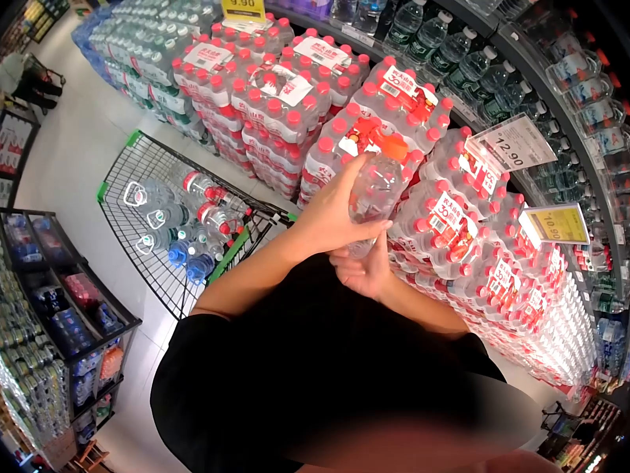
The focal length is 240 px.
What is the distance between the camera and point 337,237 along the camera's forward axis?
30.6cm

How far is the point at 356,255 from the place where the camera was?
15.32 inches

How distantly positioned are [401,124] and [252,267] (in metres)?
0.513

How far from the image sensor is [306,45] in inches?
20.64

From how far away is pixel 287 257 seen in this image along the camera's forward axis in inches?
12.62

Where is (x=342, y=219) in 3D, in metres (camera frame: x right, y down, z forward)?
(0.035, -0.021, 0.305)

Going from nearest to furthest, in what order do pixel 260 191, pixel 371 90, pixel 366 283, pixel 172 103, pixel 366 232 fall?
1. pixel 366 232
2. pixel 366 283
3. pixel 371 90
4. pixel 172 103
5. pixel 260 191

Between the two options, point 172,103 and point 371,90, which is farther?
point 172,103

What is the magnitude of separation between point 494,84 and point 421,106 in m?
0.256

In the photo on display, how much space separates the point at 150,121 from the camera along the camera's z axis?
155.2 centimetres

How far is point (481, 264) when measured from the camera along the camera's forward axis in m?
0.567

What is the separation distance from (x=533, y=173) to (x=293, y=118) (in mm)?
792

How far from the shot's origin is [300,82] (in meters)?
0.525

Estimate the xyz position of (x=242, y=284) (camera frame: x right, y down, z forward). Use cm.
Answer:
(-10.4, 6.8, 33.2)

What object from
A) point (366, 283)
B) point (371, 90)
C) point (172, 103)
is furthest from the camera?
point (172, 103)

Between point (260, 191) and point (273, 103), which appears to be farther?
point (260, 191)

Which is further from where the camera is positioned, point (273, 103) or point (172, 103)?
point (172, 103)

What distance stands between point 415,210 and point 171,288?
845mm

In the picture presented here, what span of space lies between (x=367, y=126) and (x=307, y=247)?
34.3cm

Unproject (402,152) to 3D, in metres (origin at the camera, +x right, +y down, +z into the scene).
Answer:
(0.110, -0.104, 0.275)

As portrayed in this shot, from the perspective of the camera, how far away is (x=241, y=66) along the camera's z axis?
0.553 metres

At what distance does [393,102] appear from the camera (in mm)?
485

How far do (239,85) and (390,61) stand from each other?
1.305 feet
